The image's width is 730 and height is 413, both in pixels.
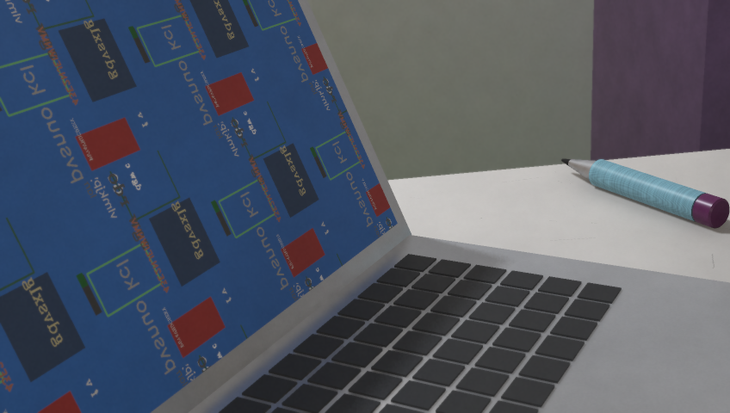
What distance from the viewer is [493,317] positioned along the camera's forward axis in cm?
44.7

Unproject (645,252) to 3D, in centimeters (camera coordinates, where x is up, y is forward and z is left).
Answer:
(-2.5, 53.6, -15.0)

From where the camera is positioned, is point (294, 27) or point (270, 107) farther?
point (294, 27)

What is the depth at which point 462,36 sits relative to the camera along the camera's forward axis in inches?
114.49

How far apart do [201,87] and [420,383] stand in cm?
16.3

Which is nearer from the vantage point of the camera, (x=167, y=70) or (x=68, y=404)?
(x=68, y=404)

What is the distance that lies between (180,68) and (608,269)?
0.739 feet

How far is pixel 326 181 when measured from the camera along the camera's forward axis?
0.500 meters

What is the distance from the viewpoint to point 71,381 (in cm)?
35.2

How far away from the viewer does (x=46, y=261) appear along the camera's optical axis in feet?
1.171

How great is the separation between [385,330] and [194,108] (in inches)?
5.05

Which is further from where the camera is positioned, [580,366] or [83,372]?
[580,366]

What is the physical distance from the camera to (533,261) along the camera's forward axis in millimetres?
505

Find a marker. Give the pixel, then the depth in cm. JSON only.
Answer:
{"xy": [654, 191], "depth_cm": 58.6}

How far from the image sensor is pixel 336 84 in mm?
531

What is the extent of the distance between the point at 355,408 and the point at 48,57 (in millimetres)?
178

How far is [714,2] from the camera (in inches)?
63.47

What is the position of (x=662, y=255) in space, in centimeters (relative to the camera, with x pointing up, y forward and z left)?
(-2.6, 53.2, -15.8)
